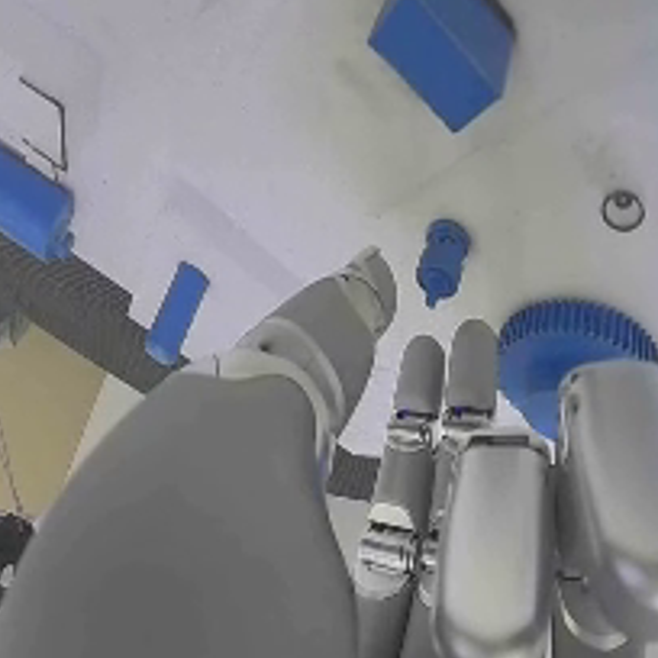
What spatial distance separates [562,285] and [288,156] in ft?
0.292

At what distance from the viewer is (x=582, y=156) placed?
9.3cm

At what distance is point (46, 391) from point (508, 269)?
2.085 meters

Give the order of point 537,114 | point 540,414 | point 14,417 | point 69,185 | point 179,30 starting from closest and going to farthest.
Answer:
point 537,114 < point 179,30 < point 540,414 < point 69,185 < point 14,417

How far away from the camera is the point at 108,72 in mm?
133

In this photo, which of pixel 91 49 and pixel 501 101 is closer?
pixel 501 101

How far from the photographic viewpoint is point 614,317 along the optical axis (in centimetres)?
12.0

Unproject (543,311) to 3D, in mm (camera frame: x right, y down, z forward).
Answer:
(70, -7, 136)

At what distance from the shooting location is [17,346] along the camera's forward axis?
5.838 feet

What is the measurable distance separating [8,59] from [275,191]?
98 mm

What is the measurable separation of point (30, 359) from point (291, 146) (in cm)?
214.0

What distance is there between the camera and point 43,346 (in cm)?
176.9

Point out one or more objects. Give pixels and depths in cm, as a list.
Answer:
- blue gear (575, 346): 12.7 cm

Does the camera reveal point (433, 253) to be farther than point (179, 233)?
No

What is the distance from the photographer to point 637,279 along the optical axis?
0.108 metres

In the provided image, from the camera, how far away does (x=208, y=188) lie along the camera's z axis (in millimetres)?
166

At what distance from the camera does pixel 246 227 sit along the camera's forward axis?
0.176 meters

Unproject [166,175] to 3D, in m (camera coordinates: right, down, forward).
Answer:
(-0.065, -0.052, 0.170)
